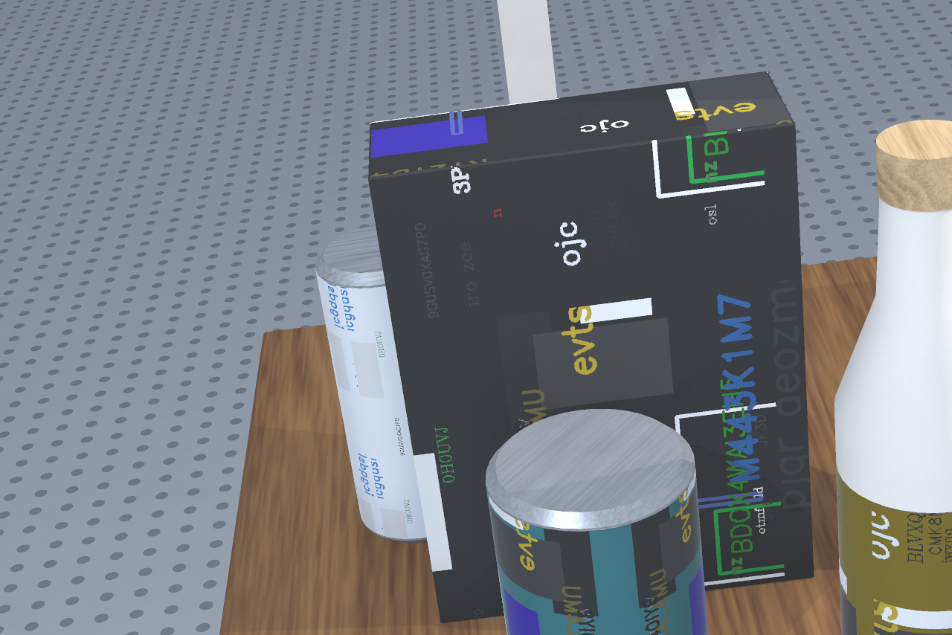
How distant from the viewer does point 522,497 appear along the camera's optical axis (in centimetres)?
61.9

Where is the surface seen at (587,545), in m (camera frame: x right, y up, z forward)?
(0.038, -0.077, 0.609)

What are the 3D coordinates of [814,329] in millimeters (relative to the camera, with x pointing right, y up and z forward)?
(172, -6, 917)

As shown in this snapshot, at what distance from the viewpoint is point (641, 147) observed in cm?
64.6

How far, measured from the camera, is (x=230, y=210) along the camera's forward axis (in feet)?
9.717

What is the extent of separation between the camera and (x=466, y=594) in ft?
2.412

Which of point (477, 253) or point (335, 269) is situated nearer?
point (477, 253)

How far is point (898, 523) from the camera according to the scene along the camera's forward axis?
0.581m

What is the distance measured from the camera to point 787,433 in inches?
27.77

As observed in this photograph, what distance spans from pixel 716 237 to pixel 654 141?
4.5 cm

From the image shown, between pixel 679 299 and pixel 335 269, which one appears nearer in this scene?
pixel 679 299

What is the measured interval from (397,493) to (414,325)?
0.126 meters

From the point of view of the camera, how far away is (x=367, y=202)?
9.584ft

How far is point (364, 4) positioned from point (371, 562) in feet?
10.309

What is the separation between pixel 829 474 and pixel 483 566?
17.3cm

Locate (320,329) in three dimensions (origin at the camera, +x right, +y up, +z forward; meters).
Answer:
(-0.084, -0.006, 0.983)

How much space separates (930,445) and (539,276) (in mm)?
167

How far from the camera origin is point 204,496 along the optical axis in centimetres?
220.9

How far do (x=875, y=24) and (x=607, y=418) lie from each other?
2.839 m

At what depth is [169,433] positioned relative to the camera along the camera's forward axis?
2.353 m

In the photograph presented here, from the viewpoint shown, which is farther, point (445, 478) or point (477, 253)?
point (445, 478)
